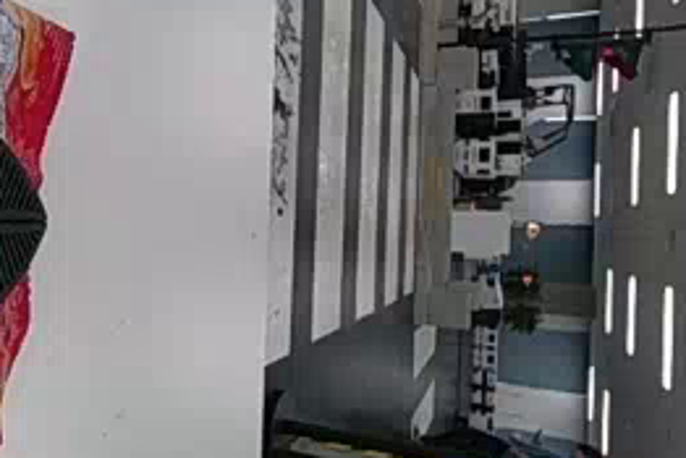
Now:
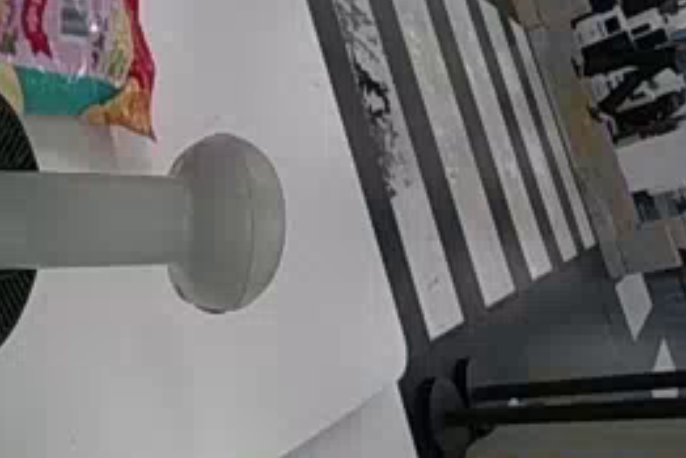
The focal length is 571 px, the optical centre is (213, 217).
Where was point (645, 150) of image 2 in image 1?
[473, 219]
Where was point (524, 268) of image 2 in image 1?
[353, 307]
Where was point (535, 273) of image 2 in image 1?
[359, 313]
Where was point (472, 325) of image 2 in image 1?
[296, 357]
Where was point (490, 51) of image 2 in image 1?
[388, 96]
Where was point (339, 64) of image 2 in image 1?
hidden
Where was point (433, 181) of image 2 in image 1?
[303, 214]
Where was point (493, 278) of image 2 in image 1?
[325, 314]
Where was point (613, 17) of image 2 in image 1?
[489, 96]
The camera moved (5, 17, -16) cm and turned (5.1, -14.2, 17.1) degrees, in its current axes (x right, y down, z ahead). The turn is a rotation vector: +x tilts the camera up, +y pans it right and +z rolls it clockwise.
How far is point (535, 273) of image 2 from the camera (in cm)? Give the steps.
Same point in image 1: (359, 313)
Lens distortion: small
Corrected for the turn = (359, 313) rotated by (-5.1, 14.2, -17.1) degrees = (560, 303)
Parallax in y = 303 - 273 = 30 px
Pixels from centre = 303 - 217 = 86 px
Depth = (focal length * move down - pixels from centre * move ahead) / parallax = (571 * 17 - 86 * (-16)) / 30 = (9707 - (-1376)) / 30 = 11083 / 30 = 369.4 cm
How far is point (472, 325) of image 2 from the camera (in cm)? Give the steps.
Same point in image 1: (296, 357)
Lens distortion: small
Corrected for the turn = (296, 357) rotated by (-5.1, 14.2, -17.1) degrees = (503, 369)
Parallax in y = 369 - 325 = 44 px
Pixels from centre = 369 - 217 = 152 px
Depth = (focal length * move down - pixels from centre * move ahead) / parallax = (571 * 17 - 152 * (-16)) / 44 = (9707 - (-2432)) / 44 = 12139 / 44 = 275.9 cm
